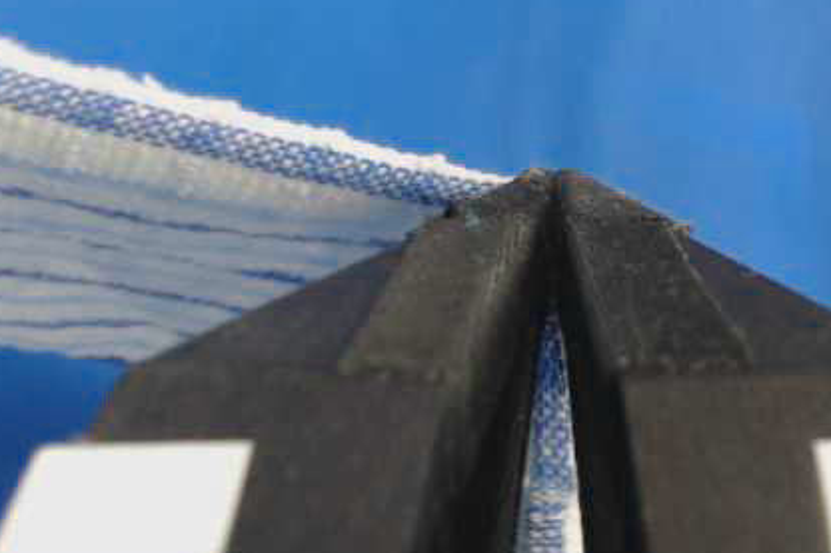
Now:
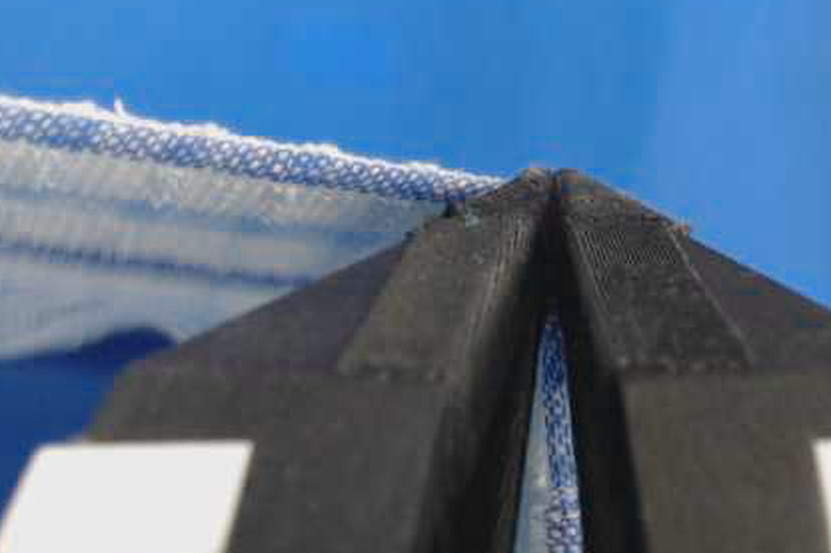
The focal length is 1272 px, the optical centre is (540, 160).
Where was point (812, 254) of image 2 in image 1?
[777, 106]
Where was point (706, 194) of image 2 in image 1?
[682, 50]
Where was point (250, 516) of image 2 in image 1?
on the gripper
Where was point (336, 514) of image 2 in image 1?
on the gripper
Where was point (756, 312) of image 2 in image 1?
on the gripper
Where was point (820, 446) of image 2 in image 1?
on the gripper
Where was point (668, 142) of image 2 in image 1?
[648, 3]
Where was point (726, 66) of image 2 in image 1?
out of view
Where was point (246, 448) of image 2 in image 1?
on the gripper
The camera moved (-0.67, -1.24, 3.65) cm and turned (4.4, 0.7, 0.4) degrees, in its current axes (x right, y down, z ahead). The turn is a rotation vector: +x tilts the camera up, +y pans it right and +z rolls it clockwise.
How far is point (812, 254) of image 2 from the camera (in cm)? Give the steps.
In image 1: (777, 106)
Lens distortion: small
Corrected for the turn = (777, 106) rotated by (-4.4, -0.7, -0.4) degrees = (761, 202)
Shift in y = 202 - 254 = -52 px
Pixels from centre = 202 - 160 = 42 px
Depth = (focal length × move down - pixels from centre × move ahead) / shift = (1272 × (-1.24) - 42 × 3.65) / (-52) = (-1577.28 - 153.3) / (-52) = -1730.58 / (-52) = 33.3 cm
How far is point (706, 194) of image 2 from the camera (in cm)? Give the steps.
In image 1: (682, 50)
Lens distortion: small
Corrected for the turn = (682, 50) rotated by (-4.4, -0.7, -0.4) degrees = (665, 147)
Shift in y = 147 - 194 = -47 px
Pixels from centre = 147 - 160 = -13 px
Depth = (focal length × move down - pixels from centre × move ahead) / shift = (1272 × (-1.24) - (-13) × 3.65) / (-47) = (-1577.28 - (-47.45)) / (-47) = -1529.83 / (-47) = 32.5 cm
